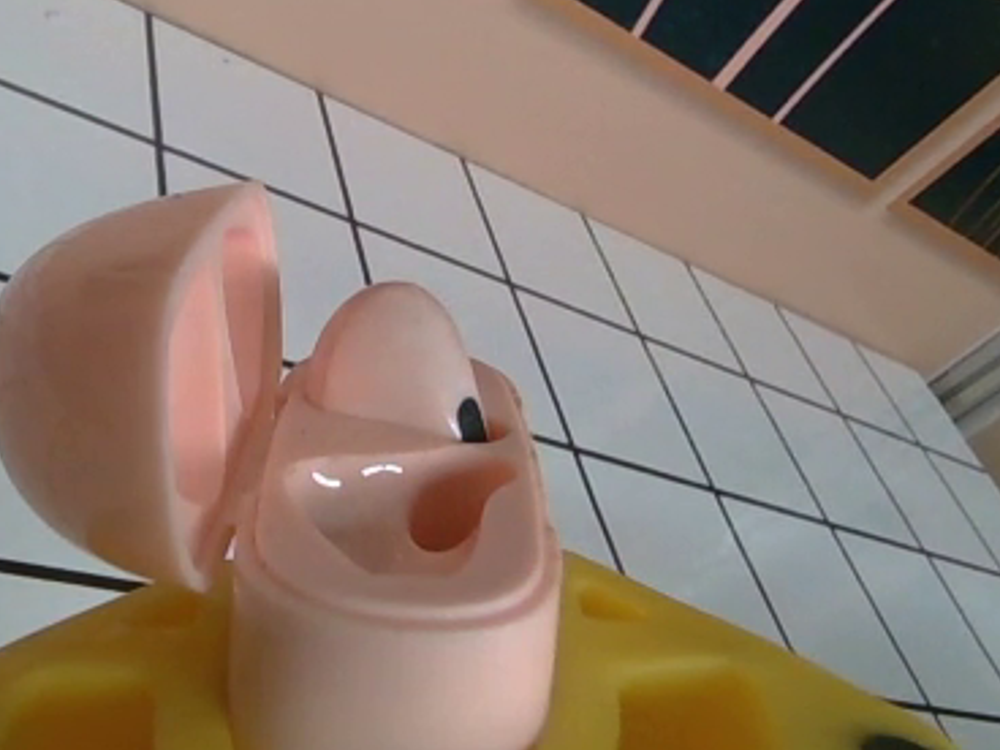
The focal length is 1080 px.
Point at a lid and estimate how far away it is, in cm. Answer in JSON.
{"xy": [131, 343], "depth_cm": 7.7}
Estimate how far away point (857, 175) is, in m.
0.690
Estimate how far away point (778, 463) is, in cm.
59.3
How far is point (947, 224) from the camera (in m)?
0.745
